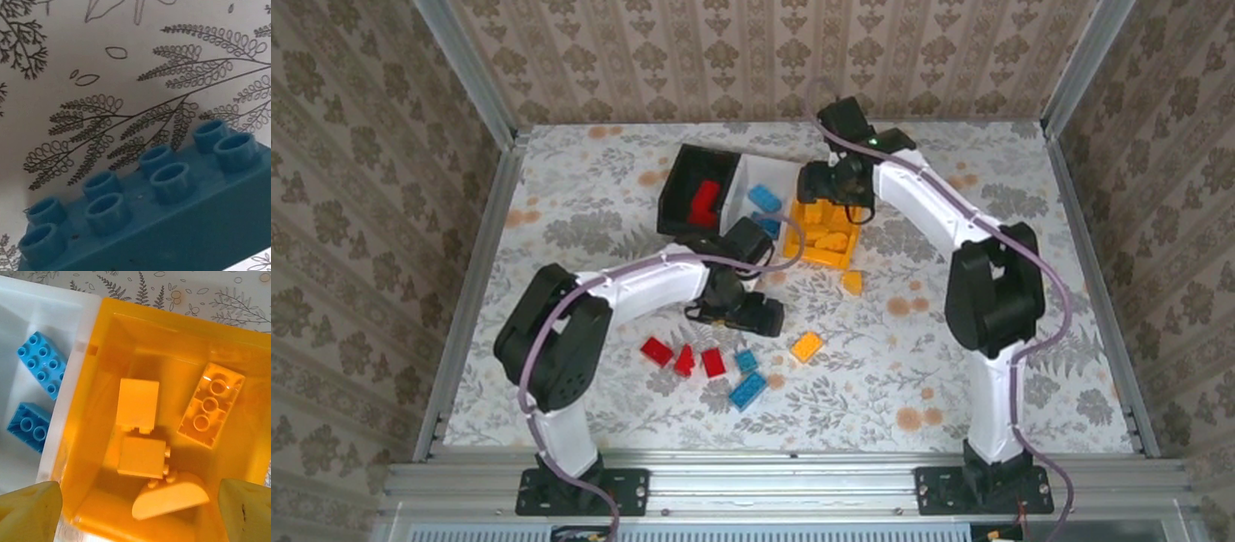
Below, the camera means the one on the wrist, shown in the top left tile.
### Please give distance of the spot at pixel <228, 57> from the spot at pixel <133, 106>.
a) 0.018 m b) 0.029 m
b

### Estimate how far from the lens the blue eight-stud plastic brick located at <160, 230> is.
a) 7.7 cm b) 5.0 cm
a

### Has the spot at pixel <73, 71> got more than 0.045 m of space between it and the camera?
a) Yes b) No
a

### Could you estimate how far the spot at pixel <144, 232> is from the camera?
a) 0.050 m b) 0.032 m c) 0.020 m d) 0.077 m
d

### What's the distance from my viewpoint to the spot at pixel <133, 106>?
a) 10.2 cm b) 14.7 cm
a

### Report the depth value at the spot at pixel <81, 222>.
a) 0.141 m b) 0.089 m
b

